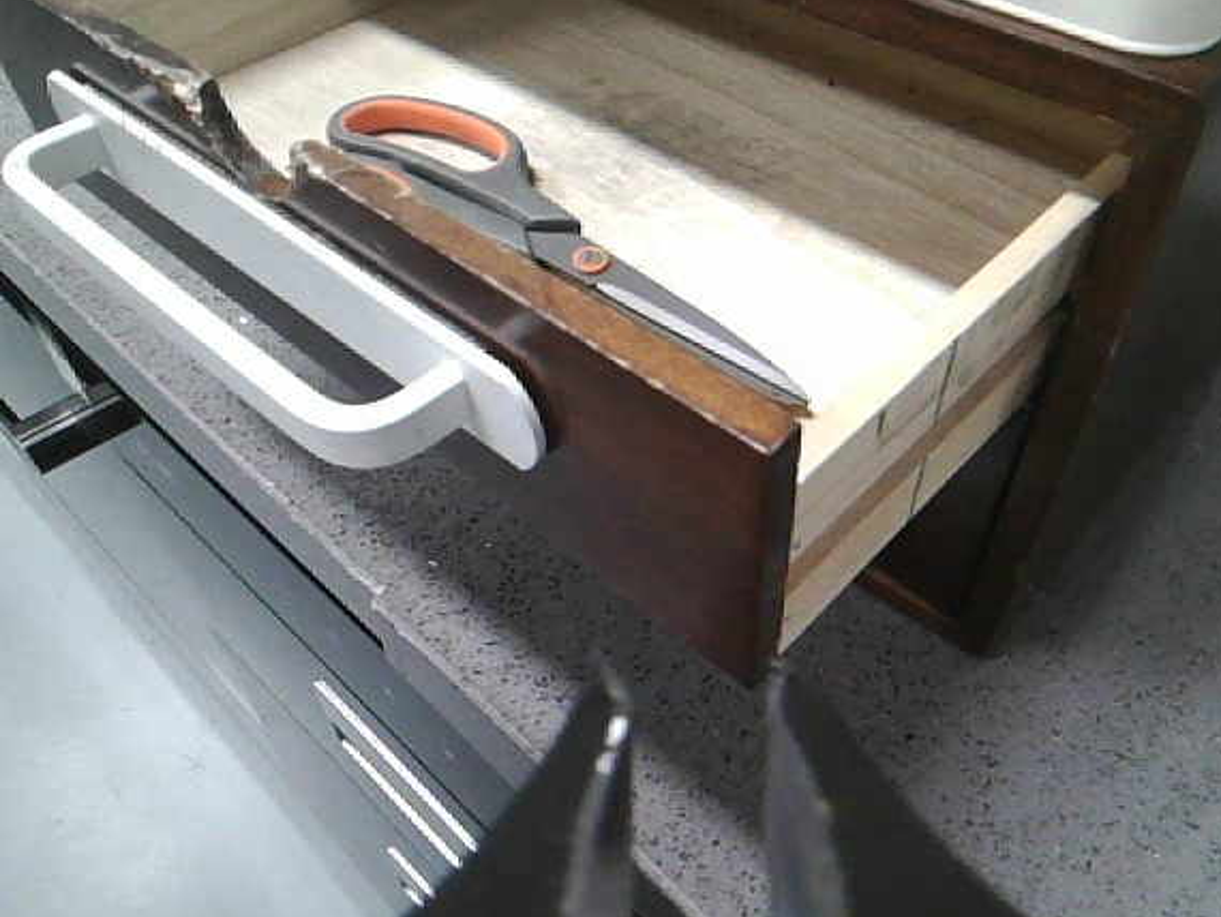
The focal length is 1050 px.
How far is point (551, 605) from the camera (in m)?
0.373
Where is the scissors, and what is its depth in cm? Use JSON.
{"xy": [498, 198], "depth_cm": 32.4}
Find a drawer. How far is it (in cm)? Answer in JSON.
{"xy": [868, 206], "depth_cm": 33.5}
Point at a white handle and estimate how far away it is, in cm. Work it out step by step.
Pixel: (455, 388)
Edge pixels: (221, 380), (314, 238)
Size in pixels = sqrt((314 - 221)^2 + (380 - 238)^2) = 170 px
Real size: about 3.9 cm
Distance = focal length * real size / size in pixels = 1050 * 3.9 / 170 = 24.1 cm
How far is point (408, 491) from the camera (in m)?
0.407
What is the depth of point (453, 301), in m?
0.221
